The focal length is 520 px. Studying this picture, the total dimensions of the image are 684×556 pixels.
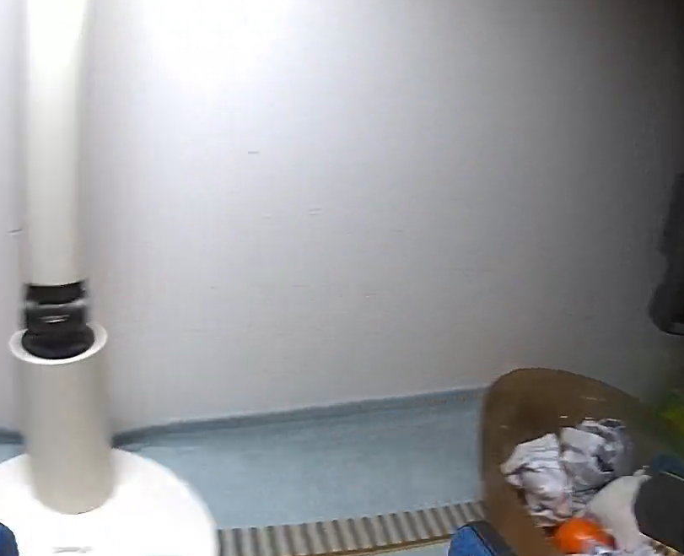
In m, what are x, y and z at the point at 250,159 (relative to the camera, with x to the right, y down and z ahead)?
(-0.063, -0.087, 0.365)

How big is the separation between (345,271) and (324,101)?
0.451 feet

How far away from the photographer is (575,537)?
0.998 feet

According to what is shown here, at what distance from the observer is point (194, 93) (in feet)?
1.087

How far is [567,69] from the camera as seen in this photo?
42.8cm

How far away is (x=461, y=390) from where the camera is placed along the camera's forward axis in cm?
51.9

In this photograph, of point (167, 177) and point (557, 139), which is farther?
point (557, 139)

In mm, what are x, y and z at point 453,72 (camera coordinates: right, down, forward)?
(95, -167, 395)

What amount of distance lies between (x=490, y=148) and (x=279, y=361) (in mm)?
261

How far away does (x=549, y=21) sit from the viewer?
1.318 feet

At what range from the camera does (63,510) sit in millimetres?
270

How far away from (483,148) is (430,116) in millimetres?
60

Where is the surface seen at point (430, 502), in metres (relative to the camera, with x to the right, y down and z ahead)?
(0.075, 0.170, 0.377)

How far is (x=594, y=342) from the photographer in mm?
579

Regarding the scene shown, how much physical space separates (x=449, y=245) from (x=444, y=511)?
0.222 m

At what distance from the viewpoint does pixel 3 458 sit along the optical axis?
314mm

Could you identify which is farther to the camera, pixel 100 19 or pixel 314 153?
pixel 314 153

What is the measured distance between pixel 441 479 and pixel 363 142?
276mm

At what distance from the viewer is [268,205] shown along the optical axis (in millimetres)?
382

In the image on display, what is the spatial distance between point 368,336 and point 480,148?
0.192 m
